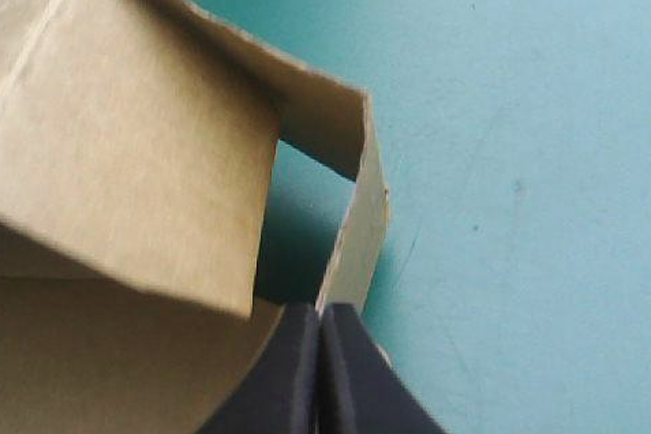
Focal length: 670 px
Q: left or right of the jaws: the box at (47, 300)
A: left
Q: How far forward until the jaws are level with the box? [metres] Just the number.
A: 0.190
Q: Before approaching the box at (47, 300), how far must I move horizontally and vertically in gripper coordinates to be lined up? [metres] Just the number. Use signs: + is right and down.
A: (-0.133, 0.105)
